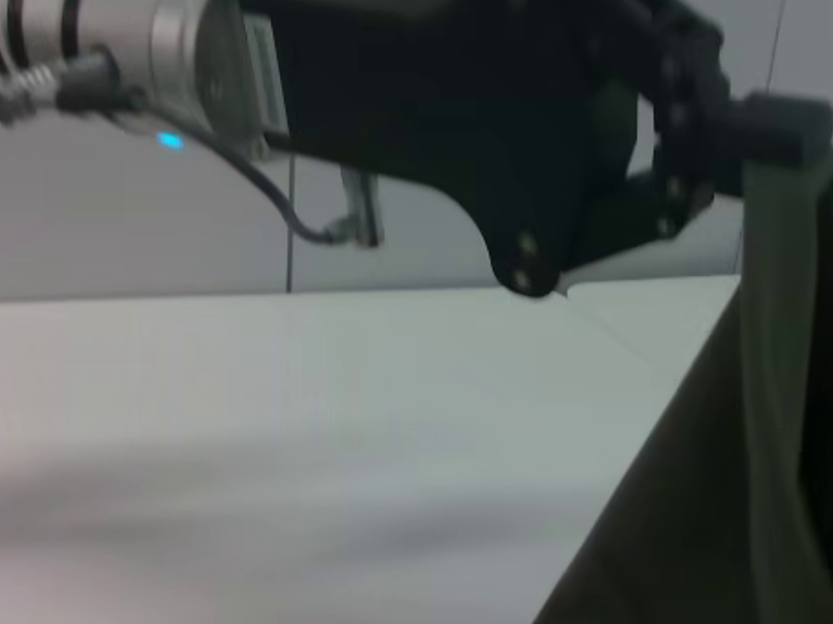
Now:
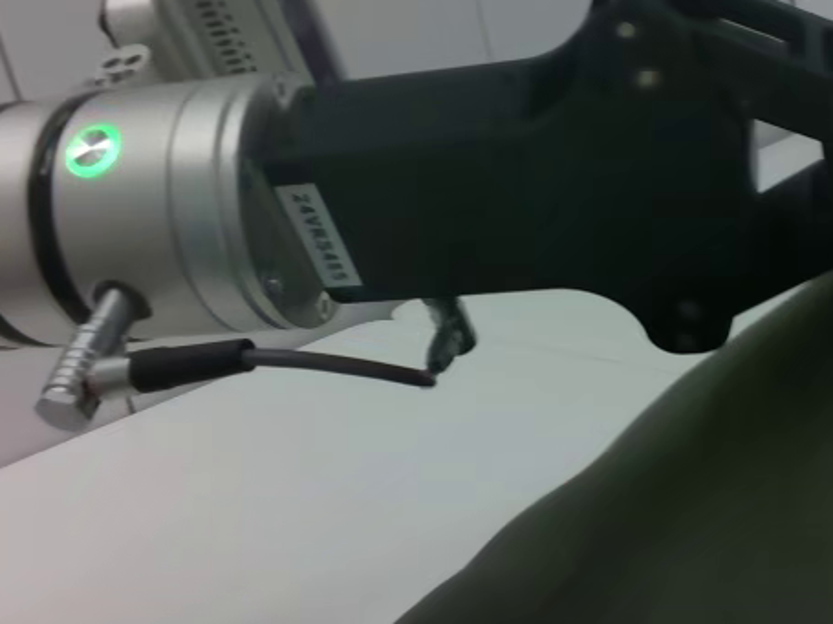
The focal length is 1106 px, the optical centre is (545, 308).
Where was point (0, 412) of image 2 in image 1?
[170, 244]
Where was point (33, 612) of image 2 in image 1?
[116, 479]
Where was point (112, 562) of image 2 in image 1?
[208, 457]
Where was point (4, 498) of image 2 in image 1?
[140, 333]
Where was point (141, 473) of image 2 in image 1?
[272, 364]
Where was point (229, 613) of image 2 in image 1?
[292, 578]
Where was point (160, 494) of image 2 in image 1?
[279, 399]
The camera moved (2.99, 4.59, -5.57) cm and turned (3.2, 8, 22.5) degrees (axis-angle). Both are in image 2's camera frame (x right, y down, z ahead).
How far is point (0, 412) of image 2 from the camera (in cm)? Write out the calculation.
Same point in image 1: (170, 244)
Lens distortion: small
With the camera's turn undone = (170, 244) rotated by (-3.2, -8, -22.5) degrees = (8, 491)
Shift in y = 491 - 412 = 79 px
Pixels from centre = 491 - 308 = 183 px
Depth = (focal length * move down - pixels from centre * move ahead) / shift = (1106 * 4.59 - 183 * (-5.57)) / 79 = (5076.54 - (-1019.31)) / 79 = 6095.85 / 79 = 77.2 cm
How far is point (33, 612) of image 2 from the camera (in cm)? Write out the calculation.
Same point in image 1: (116, 479)
Lens distortion: small
With the camera's turn undone = (116, 479) rotated by (-3.2, -8, -22.5) degrees = (45, 749)
Shift in y = 749 - 612 = 137 px
Pixels from centre = 749 - 308 = 441 px
Depth = (focal length * move down - pixels from centre * move ahead) / shift = (1106 * 4.59 - 441 * (-5.57)) / 137 = (5076.54 - (-2456.37)) / 137 = 7532.91 / 137 = 55.0 cm
